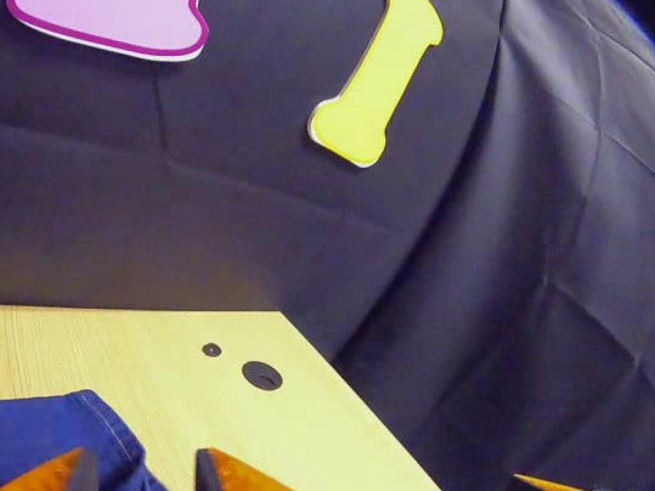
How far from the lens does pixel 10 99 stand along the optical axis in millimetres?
172

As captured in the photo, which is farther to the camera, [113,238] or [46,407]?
[113,238]

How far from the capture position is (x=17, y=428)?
18.6 centimetres

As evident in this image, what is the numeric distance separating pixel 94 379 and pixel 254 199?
0.263 meters

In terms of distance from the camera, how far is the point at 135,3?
0.186 metres

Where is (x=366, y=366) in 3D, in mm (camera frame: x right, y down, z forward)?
(99, 281, 803)

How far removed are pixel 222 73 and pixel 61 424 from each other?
343mm

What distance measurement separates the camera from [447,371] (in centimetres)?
71.9

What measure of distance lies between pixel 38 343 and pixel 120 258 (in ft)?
0.451

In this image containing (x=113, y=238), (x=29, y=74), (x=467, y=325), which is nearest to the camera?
(x=29, y=74)

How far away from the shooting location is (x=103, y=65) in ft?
0.670

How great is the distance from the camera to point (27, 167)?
0.697 ft

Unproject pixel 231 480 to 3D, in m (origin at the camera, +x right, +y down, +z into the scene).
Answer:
(-0.023, 0.085, 0.101)

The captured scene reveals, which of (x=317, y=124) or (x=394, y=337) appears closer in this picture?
(x=317, y=124)

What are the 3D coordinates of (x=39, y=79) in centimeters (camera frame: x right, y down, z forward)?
(-16.6, -13.1, 17.9)

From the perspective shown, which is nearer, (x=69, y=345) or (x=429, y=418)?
(x=69, y=345)

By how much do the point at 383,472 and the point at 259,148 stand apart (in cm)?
44.2

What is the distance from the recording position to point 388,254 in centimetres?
66.1

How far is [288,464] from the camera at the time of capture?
35.2cm

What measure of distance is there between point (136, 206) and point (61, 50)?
0.550 feet

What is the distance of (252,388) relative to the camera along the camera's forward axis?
0.431 m

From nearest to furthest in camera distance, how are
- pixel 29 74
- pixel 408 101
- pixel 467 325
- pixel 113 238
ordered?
1. pixel 29 74
2. pixel 113 238
3. pixel 408 101
4. pixel 467 325

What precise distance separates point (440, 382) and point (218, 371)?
0.495 metres
